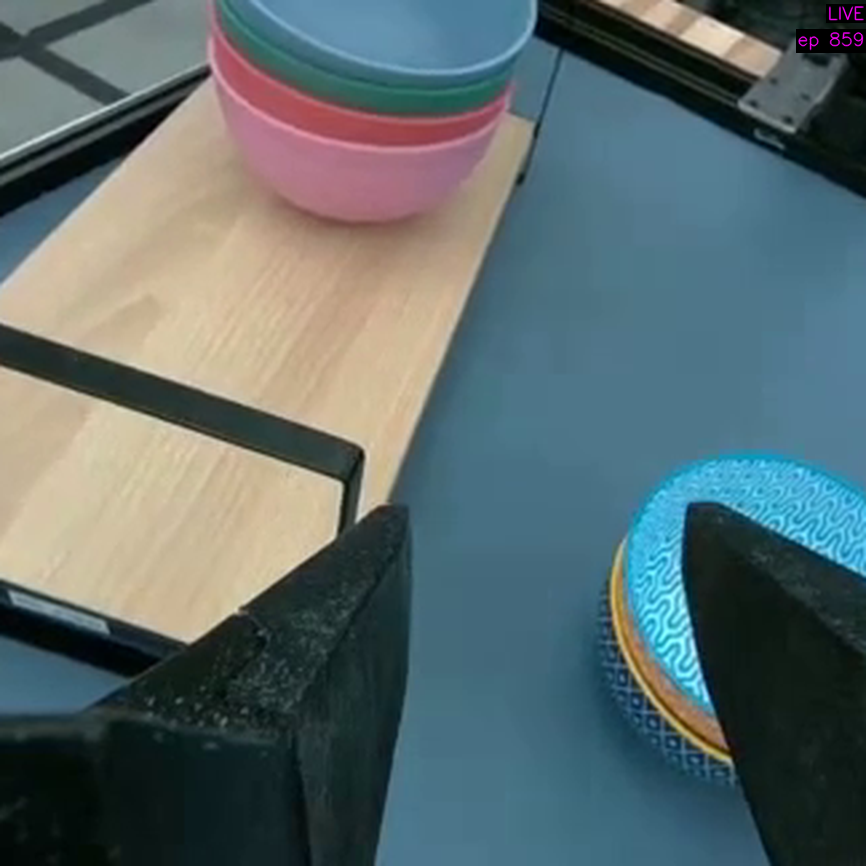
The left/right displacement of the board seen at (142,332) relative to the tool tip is 15.7 cm to the left.
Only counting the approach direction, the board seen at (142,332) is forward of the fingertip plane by 27.5 cm.
